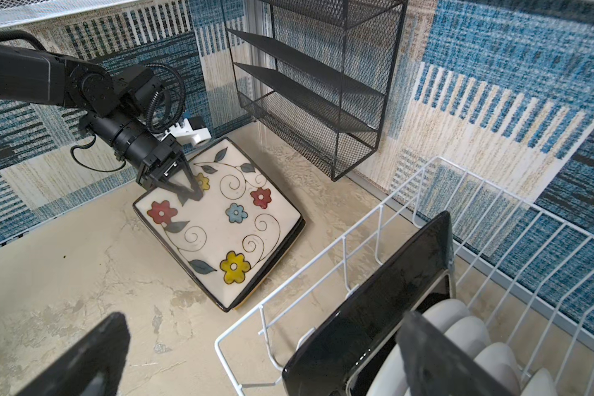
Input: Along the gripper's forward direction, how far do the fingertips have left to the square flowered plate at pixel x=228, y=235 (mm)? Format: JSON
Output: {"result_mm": 335}
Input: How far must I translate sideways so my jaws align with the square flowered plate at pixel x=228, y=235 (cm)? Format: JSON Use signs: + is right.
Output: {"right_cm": -7}
